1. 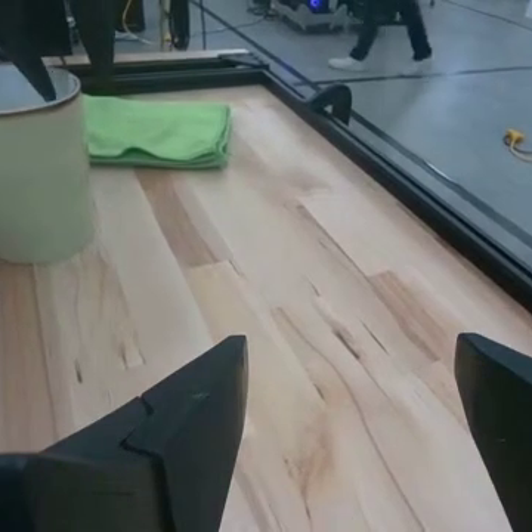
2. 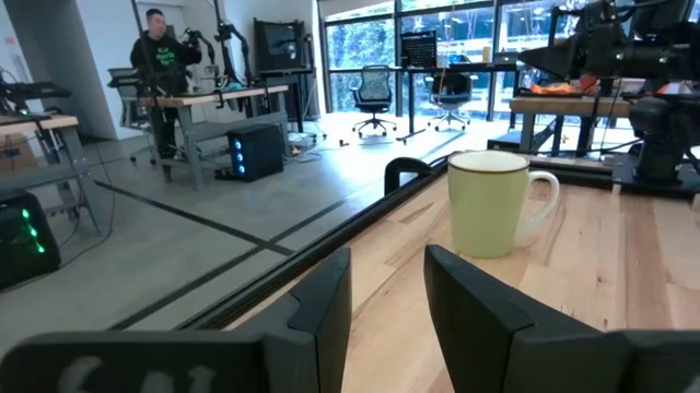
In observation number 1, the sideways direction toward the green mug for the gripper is left.
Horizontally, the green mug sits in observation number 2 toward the right.
